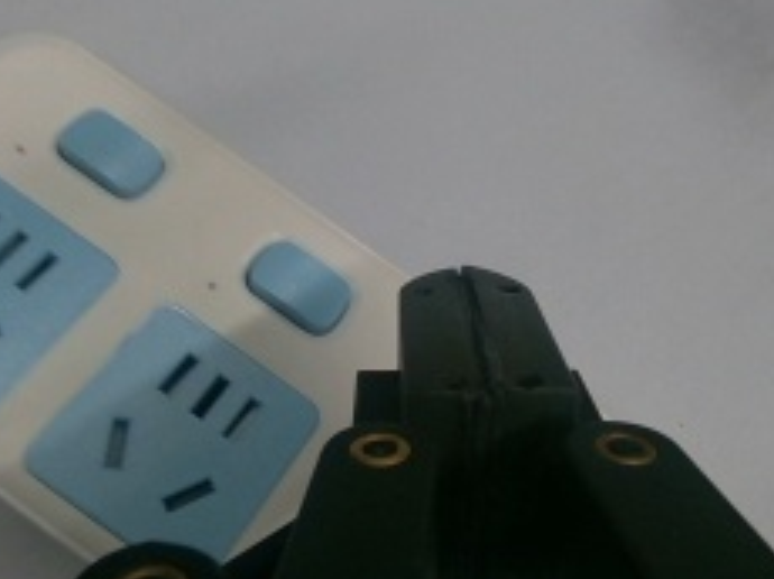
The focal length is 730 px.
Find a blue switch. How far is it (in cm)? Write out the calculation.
Position in the image: (106, 149)
Endpoints: (72, 125), (153, 184)
Size in pixels = √((153 - 72)² + (184 - 125)²) = 100 px
Real size ≈ 1.8 cm
Distance from the camera = focal length · real size / size in pixels = 730 · 1.8 / 100 = 13.1 cm
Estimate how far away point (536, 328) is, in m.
0.092
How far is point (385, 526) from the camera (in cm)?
6.1
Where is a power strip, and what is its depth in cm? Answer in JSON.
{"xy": [42, 270], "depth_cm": 12.1}
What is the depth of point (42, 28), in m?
0.174
